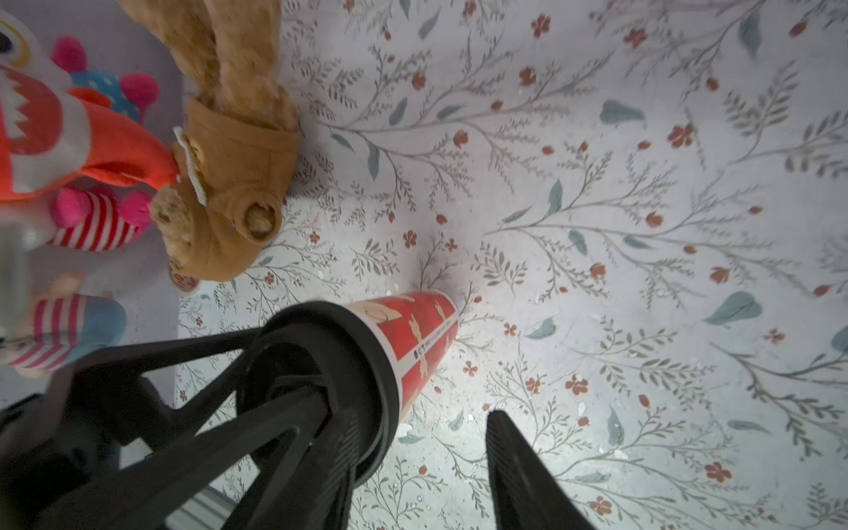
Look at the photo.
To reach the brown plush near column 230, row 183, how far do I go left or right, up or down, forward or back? Left 0.199 m; up 0.017 m; forward 0.242 m.
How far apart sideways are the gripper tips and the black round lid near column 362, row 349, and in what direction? Left 0.028 m.
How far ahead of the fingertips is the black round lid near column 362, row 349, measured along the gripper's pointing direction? 0.042 m.
